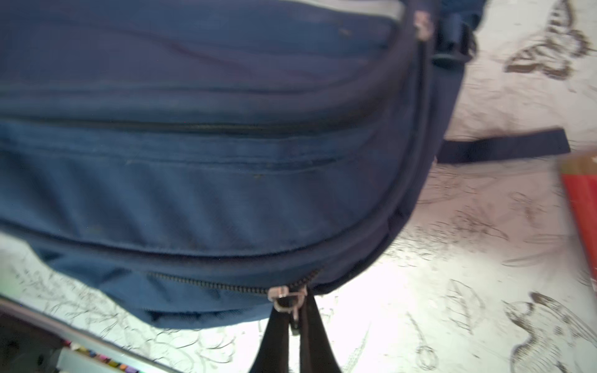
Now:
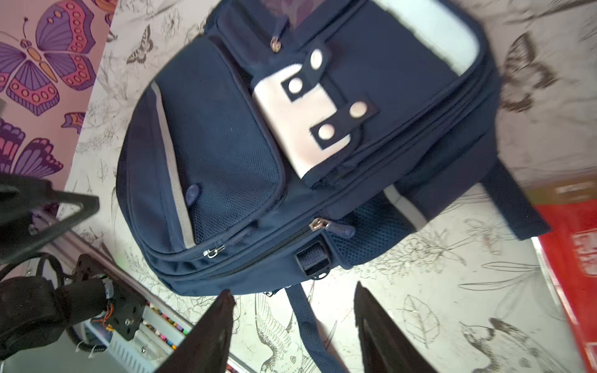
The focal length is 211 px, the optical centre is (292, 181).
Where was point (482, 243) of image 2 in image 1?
[523, 216]
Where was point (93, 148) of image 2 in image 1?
out of view
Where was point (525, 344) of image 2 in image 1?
[559, 313]
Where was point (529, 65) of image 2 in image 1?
[569, 31]
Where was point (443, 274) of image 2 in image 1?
[487, 253]
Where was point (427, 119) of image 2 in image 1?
moved
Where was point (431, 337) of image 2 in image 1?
[475, 321]
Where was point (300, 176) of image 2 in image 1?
moved
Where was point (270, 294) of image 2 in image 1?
hidden
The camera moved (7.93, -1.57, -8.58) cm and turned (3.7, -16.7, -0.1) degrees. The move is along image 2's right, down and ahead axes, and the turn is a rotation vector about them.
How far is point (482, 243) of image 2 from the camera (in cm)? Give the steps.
Same point in image 1: (523, 216)
Lens distortion: small
Without the rotation = (523, 216) rotated by (-3.7, 16.7, 0.1) degrees = (738, 255)
Parallax in x = 738 - 482 = 256 px
Pixels from centre = 738 - 292 = 446 px
Depth = (focal length * move right - pixels from centre * move ahead) / parallax = (211 * 7.93 - 446 * (-8.58)) / 256 = (1673.23 - (-3826.68)) / 256 = 5499.91 / 256 = 21.5 cm
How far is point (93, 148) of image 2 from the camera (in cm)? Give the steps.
Same point in image 1: out of view, so can't triangulate
Depth: about 46.6 cm
